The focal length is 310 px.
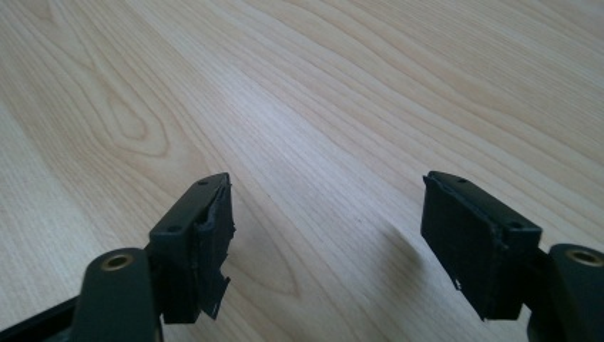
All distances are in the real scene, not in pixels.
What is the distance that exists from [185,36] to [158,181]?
0.290ft

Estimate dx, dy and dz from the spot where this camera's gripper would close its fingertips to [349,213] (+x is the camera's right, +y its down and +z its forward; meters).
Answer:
(0.010, 0.010, 0.007)

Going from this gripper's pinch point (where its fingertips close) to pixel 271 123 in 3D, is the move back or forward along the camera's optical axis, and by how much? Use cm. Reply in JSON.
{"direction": "forward", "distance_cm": 2.6}

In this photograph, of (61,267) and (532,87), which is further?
(532,87)

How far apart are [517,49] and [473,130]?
0.07 m

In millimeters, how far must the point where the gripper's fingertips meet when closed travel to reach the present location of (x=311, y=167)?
18

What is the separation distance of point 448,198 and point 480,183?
0.196 feet

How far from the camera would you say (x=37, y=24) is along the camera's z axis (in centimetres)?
16.6

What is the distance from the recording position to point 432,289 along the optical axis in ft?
0.35

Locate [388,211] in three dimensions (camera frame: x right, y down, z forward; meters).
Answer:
(0.034, 0.016, 0.120)

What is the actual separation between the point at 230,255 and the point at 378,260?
0.174ft

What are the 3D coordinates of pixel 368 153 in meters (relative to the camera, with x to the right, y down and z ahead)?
(0.028, -0.007, 0.132)

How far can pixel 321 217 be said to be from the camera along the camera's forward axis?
4.64 inches

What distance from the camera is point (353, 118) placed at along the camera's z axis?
0.14m

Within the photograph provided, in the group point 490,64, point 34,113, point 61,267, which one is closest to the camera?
point 61,267

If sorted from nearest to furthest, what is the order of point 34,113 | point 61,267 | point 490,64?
1. point 61,267
2. point 34,113
3. point 490,64

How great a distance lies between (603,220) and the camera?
0.12 metres

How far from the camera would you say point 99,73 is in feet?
0.49

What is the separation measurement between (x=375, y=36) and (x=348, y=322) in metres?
0.14

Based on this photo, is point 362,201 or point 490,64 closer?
point 362,201

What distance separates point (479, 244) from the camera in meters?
0.07

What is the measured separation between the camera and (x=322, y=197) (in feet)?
0.40

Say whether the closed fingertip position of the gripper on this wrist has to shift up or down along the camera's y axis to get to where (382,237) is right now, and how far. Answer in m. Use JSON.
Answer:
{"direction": "down", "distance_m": 0.018}

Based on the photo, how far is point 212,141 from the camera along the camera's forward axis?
13.2cm

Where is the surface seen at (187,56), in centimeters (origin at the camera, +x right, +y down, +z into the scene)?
(-5.9, -5.9, 15.8)

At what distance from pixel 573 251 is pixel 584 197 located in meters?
0.09
